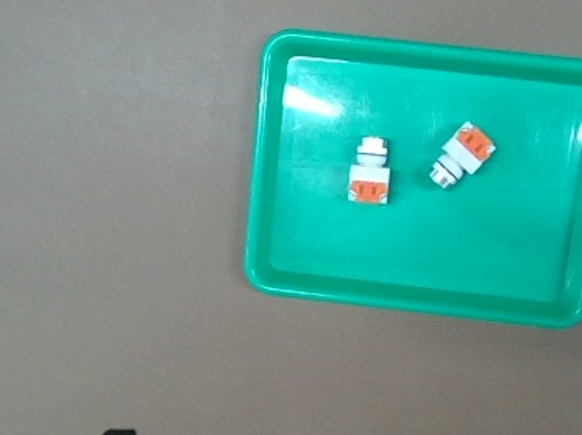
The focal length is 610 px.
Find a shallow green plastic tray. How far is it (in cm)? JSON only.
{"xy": [500, 245], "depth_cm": 60.1}
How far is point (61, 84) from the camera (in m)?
0.595
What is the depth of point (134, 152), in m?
0.603
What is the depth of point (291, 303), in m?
0.620
